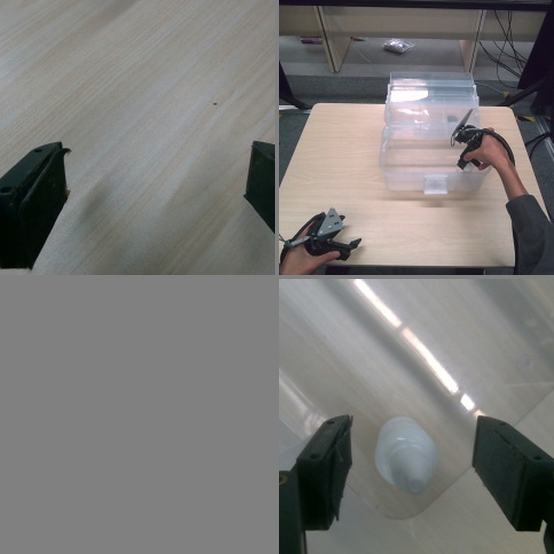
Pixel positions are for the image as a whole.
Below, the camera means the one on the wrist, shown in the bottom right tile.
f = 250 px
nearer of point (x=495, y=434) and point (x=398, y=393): point (x=495, y=434)
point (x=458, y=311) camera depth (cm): 17.2
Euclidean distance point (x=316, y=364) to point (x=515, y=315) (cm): 14.1
